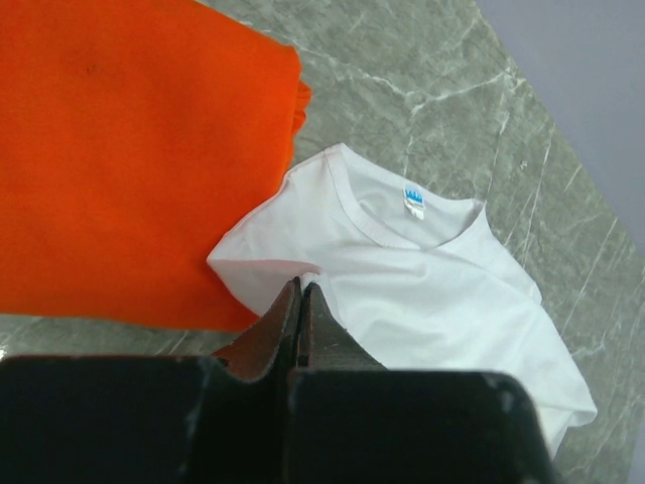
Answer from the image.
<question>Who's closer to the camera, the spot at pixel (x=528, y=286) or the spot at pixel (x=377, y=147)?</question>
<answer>The spot at pixel (x=377, y=147).</answer>
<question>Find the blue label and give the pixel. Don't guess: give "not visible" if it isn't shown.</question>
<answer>(x=413, y=198)</answer>
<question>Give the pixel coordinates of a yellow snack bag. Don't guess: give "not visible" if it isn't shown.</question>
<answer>not visible</answer>
